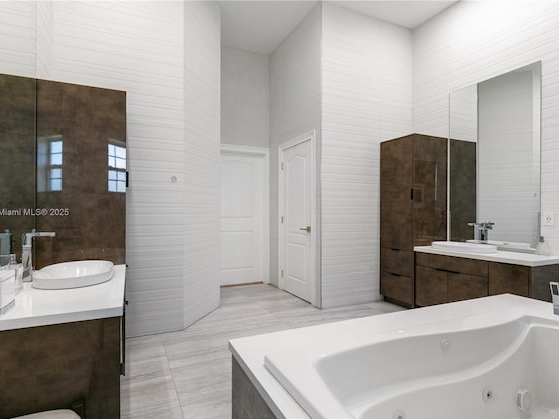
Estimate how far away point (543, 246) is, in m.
2.591
